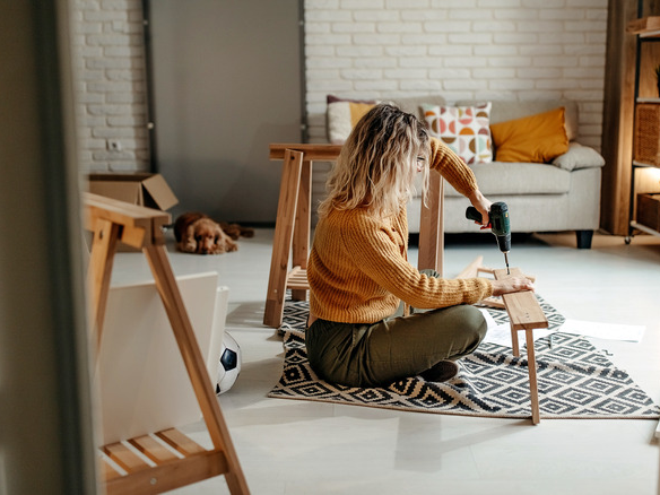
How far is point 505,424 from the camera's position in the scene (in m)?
2.32

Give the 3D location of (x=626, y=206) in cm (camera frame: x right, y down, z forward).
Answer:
(197, -27, 522)

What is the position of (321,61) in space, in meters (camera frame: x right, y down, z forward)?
(-0.06, -1.31, 5.60)

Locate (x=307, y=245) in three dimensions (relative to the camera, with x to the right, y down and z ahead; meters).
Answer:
(-0.10, -0.01, 3.64)

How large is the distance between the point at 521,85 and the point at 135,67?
109 inches

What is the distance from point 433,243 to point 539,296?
35.6 inches

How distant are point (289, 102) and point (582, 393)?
364 cm

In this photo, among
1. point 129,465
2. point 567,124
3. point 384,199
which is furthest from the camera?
point 567,124

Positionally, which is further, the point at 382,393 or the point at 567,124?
the point at 567,124

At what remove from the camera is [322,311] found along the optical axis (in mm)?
2491

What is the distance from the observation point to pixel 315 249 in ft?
8.25

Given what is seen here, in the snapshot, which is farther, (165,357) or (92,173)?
(92,173)

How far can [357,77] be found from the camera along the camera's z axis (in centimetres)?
560

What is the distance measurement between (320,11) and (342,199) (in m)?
3.49

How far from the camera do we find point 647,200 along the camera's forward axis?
190 inches

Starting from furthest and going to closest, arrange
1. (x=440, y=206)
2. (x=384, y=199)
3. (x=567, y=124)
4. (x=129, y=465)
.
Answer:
(x=567, y=124)
(x=440, y=206)
(x=384, y=199)
(x=129, y=465)

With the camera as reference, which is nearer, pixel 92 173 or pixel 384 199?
pixel 384 199

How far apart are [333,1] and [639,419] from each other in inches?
157

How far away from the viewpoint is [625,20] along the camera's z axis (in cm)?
509

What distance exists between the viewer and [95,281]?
5.35 feet

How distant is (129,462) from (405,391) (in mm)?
1074

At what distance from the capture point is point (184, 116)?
18.8ft

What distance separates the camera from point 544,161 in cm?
501
